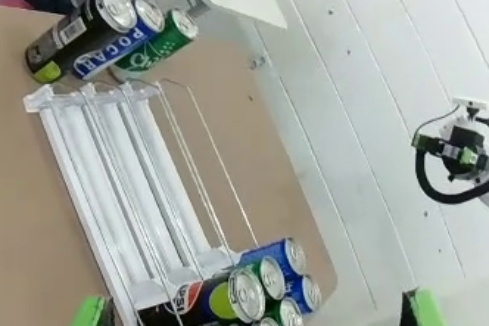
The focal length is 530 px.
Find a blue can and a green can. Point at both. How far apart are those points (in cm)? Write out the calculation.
Blue can: at (152, 19), depth ≈ 62.6 cm
Green can: at (181, 28), depth ≈ 68.3 cm
Gap in the image plane ≈ 3.5 cm
Depth gap = 68.3 − 62.6 = 5.7 cm
Distance = √(gap in the image plane² + depth gap²) = √(3.5² + 5.7²) = 6.7 cm
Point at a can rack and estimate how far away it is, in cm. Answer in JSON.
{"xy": [136, 208], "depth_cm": 65.7}
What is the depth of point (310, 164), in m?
2.167
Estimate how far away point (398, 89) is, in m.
1.945
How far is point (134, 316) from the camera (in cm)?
57.0
